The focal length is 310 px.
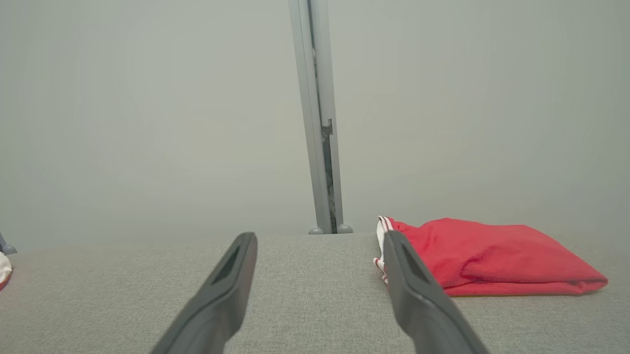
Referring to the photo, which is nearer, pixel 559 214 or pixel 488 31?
pixel 488 31

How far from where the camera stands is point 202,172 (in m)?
0.760

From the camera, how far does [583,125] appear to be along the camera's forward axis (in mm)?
640

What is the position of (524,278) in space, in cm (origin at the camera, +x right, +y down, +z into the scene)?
(20.6, 9.9, 29.4)

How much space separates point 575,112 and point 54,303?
927 millimetres

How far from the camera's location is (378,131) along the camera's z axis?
0.696 meters

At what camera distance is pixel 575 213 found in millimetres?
695

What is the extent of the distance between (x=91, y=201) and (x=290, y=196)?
53.6 centimetres

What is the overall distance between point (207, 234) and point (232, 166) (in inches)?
8.05

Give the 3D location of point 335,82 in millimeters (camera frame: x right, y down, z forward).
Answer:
(43, -195, 678)

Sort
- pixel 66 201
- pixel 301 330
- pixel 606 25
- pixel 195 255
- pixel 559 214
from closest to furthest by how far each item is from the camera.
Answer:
pixel 301 330, pixel 195 255, pixel 606 25, pixel 559 214, pixel 66 201

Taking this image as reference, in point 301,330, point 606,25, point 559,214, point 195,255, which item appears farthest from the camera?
point 559,214

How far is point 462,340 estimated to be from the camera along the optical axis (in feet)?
0.204

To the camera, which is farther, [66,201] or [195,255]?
[66,201]

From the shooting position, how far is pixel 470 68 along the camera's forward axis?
63.8 centimetres

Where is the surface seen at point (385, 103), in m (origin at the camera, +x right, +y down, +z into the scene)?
(0.147, -0.153, 0.678)

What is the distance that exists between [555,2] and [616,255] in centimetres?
47.5

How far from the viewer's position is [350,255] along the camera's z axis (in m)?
0.395

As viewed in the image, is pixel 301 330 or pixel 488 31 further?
pixel 488 31

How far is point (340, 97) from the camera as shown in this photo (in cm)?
68.7

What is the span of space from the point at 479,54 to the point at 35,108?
3.279 ft

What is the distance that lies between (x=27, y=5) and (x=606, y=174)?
4.269 feet

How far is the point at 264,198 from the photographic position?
764 mm
